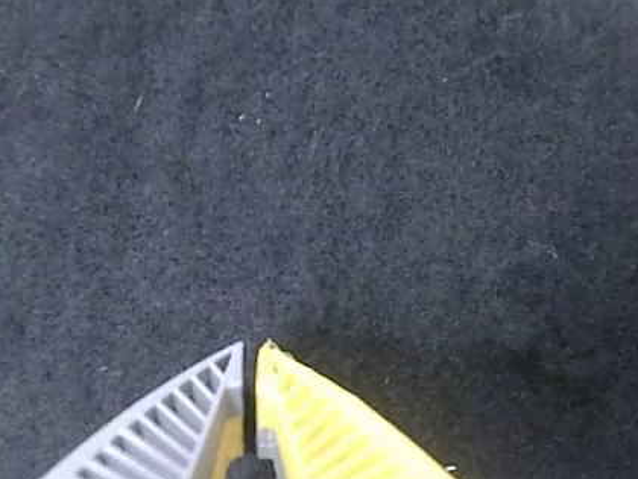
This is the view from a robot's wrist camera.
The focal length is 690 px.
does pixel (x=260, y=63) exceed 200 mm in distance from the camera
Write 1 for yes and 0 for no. 0
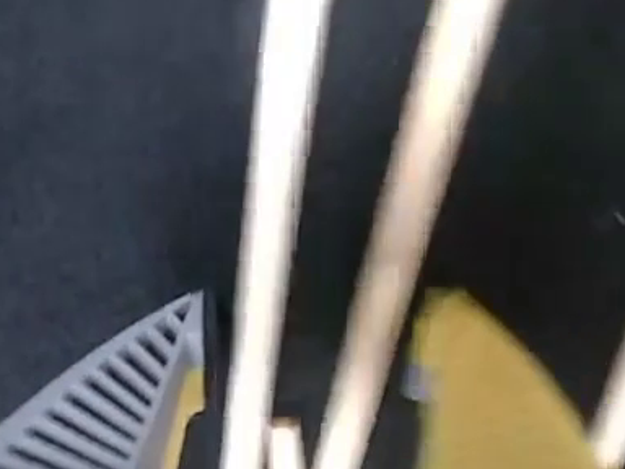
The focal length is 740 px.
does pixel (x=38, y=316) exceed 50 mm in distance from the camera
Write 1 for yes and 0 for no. 1
